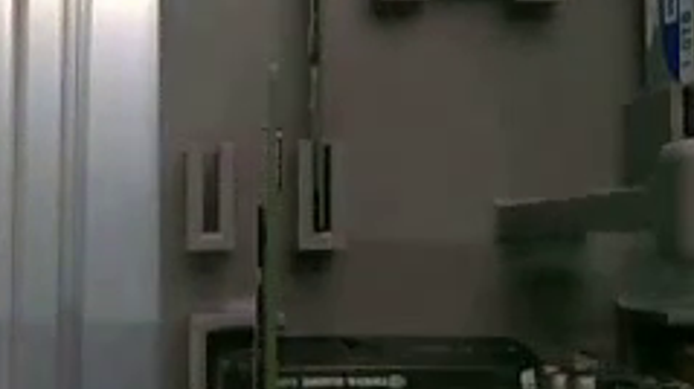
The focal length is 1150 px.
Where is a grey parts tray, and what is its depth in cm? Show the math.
Pixel: (468, 91)
Endpoints: (164, 104), (622, 104)
Apparent span = 622 - 164 = 458 px
Actual span ≈ 16.0 cm
Depth = focal length * actual span / apparent span = 1150 * 16.0 / 458 = 40.2 cm
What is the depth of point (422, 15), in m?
0.395
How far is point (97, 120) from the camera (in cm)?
39.6
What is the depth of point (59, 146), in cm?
39.6
